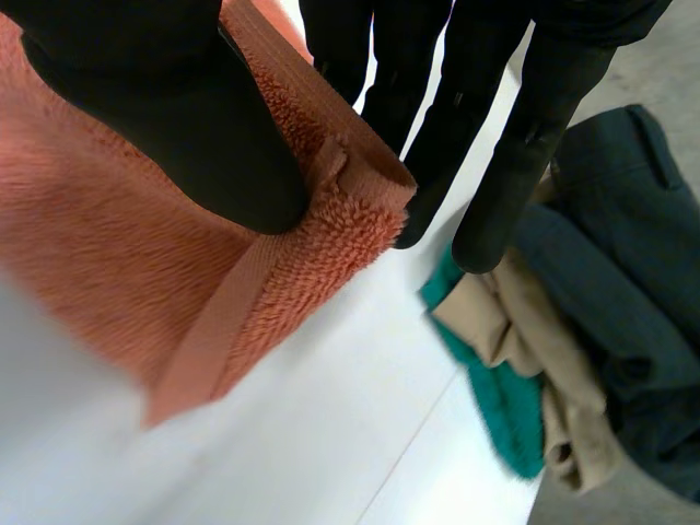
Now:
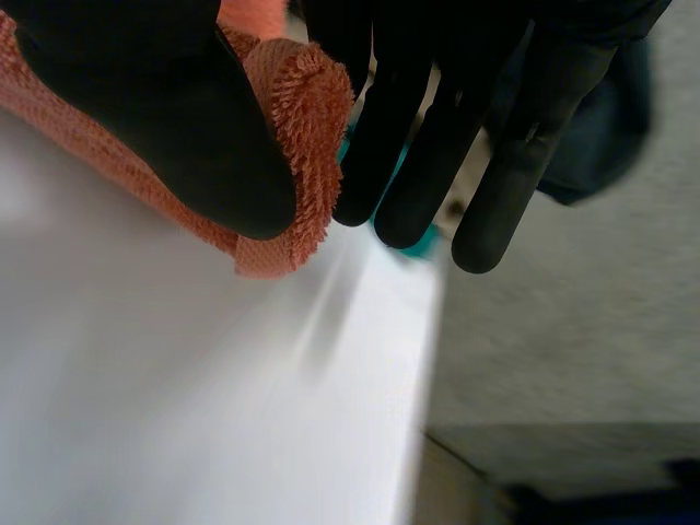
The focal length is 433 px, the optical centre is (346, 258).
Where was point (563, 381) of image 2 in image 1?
out of view
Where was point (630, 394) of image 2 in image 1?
out of view
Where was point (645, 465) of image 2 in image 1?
out of view
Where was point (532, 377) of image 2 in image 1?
out of view
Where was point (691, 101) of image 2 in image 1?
out of view
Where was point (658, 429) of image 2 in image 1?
out of view
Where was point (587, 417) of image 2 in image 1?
out of view
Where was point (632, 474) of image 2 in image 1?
out of view
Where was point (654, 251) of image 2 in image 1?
out of view
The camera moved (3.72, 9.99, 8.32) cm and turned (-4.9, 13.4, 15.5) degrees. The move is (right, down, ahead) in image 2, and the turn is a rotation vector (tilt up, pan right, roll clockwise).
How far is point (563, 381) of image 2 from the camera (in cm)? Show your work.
In image 1: out of view, so can't triangulate
Estimated depth ≈ 99.0 cm
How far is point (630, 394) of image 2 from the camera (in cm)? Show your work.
In image 1: out of view, so can't triangulate
Estimated depth ≈ 95.5 cm
